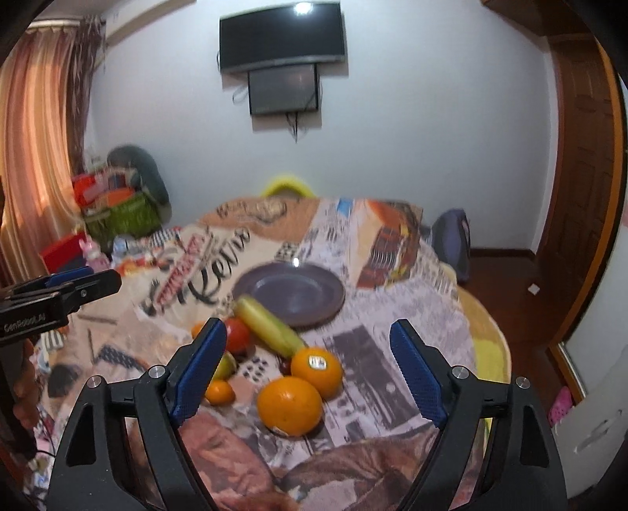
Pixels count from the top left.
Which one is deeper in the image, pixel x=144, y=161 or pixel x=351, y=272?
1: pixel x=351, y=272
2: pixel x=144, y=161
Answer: 2: pixel x=144, y=161
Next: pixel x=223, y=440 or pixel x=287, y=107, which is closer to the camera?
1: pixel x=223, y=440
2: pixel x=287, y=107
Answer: 1: pixel x=223, y=440
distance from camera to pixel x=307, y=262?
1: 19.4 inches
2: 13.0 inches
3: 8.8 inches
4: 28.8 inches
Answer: 1: 19.4 inches
